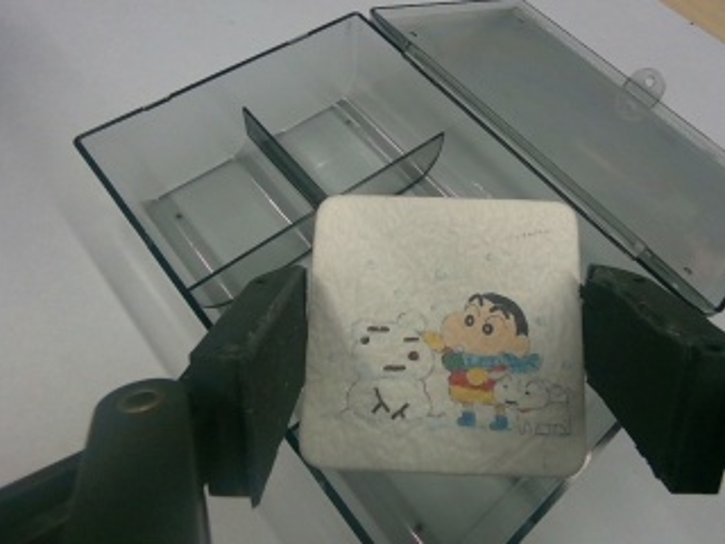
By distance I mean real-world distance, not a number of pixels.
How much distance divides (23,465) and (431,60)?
204mm

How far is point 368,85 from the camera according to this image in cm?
24.9

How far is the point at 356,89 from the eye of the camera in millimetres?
245

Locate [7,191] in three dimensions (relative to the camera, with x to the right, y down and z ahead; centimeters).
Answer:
(-14.7, -3.4, 21.7)

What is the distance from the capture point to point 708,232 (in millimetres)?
215

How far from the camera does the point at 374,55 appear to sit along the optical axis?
0.716ft

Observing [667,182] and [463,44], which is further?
[463,44]

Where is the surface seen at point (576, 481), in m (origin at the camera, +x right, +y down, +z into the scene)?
(0.076, 0.074, 0.167)

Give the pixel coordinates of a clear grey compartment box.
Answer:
[182, 171]

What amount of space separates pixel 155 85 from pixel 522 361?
0.755ft

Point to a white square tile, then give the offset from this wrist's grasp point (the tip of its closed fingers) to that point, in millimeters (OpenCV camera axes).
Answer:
(445,261), offset (-1, -8, -14)

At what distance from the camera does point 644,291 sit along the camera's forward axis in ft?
0.27

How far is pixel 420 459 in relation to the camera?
8.8cm

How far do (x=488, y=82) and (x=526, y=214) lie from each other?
183 millimetres

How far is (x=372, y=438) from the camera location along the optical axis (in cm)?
9.0

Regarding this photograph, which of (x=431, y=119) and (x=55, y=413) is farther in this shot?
(x=431, y=119)

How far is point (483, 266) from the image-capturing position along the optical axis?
0.314 ft

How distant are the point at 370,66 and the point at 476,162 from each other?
0.07 m

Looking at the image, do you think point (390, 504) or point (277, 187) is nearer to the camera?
point (390, 504)
